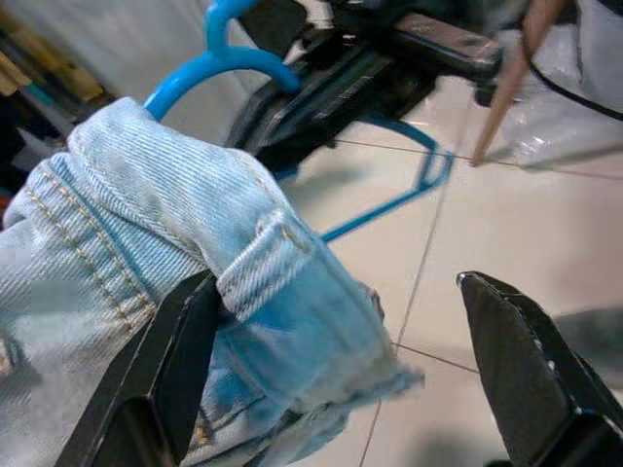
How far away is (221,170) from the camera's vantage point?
4.13 inches

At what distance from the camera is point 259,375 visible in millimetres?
110

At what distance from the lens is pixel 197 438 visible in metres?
0.112

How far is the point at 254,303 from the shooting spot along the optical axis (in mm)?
100

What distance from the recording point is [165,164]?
0.106 m

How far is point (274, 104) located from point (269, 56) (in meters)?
0.018

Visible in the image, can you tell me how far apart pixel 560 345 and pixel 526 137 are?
0.940m

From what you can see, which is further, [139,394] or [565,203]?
[565,203]

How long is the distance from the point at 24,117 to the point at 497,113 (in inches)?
38.07

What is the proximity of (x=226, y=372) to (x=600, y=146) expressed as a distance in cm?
99.5

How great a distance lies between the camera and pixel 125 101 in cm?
12.6

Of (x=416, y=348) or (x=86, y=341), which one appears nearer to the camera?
(x=86, y=341)

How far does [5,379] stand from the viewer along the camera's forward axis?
0.341 ft

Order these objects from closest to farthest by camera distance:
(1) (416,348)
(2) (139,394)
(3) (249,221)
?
(2) (139,394), (3) (249,221), (1) (416,348)

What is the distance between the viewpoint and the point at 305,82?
0.151 metres

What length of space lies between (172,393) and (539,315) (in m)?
0.077

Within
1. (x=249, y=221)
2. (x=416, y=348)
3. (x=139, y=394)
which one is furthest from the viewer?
(x=416, y=348)

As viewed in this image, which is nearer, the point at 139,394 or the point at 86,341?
the point at 139,394

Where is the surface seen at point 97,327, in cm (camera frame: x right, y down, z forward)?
(-6.0, 2.6, 10.9)

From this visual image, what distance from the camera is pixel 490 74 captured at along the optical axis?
133 millimetres

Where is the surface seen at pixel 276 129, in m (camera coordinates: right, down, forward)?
(-0.014, -0.037, 0.143)

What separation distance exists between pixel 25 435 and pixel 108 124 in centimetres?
9.0

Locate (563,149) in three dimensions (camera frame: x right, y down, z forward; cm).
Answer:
(54.1, -18.3, 86.1)
